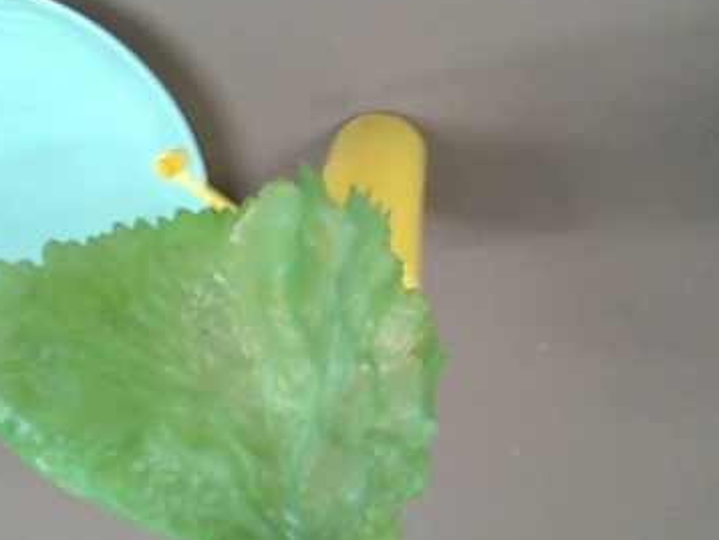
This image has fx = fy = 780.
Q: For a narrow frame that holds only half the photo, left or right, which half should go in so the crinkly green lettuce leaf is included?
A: left
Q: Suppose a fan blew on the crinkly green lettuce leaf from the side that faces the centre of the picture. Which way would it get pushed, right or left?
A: left
